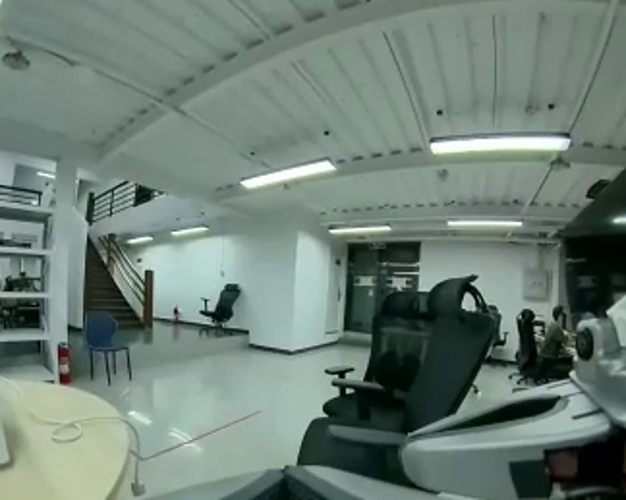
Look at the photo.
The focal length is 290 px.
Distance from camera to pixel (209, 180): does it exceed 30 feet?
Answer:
no
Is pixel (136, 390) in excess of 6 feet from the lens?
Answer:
yes
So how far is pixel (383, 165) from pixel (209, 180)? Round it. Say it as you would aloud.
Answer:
nine feet
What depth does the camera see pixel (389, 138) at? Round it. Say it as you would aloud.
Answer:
eleven feet
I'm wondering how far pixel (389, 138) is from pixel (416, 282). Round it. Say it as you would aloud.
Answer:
ten feet
